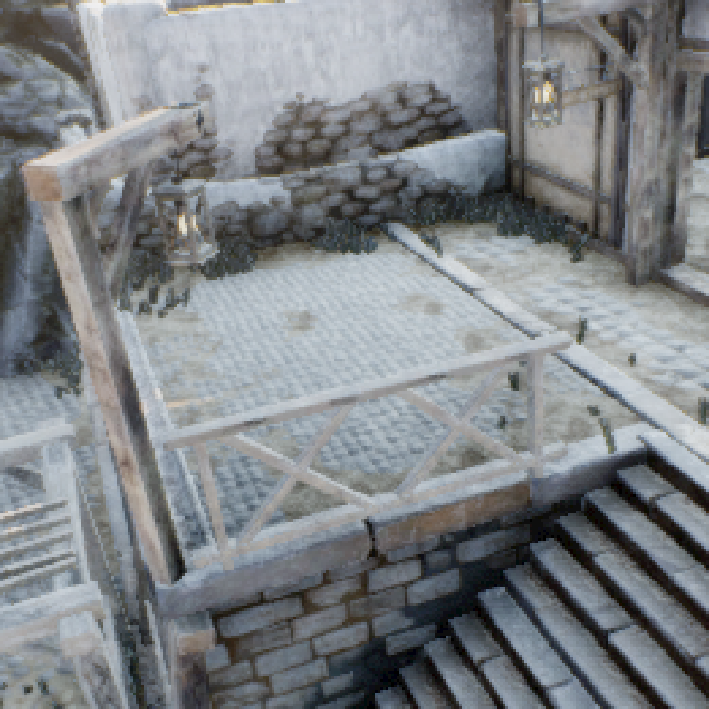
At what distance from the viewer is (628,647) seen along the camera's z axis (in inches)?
239

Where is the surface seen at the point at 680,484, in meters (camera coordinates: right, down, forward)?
(2.50, 1.04, 6.74)

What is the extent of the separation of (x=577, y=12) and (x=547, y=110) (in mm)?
848

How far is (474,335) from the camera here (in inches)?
364

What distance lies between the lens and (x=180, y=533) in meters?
6.70

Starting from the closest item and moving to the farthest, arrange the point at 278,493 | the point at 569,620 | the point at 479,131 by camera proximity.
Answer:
the point at 278,493, the point at 569,620, the point at 479,131

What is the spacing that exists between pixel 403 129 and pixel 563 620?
8056mm

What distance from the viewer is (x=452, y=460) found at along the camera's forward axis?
717 cm

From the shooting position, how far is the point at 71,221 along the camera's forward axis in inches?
194

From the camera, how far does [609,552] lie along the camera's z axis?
674 centimetres

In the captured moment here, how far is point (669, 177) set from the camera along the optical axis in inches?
371

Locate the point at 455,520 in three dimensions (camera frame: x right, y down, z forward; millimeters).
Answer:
(774, 1317, 6686)

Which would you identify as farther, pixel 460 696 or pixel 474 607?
pixel 474 607

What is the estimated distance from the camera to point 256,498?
6973mm

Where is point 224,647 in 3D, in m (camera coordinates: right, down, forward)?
(-1.02, 2.31, 6.53)

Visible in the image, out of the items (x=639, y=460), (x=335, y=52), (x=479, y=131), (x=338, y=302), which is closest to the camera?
(x=639, y=460)

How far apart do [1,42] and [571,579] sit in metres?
17.6

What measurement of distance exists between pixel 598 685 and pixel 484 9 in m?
9.29

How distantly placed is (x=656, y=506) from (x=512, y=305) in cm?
350

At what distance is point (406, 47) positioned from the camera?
12.3m

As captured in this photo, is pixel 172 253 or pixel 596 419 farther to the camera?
pixel 596 419

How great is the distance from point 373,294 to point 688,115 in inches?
149

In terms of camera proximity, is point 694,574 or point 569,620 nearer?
point 694,574
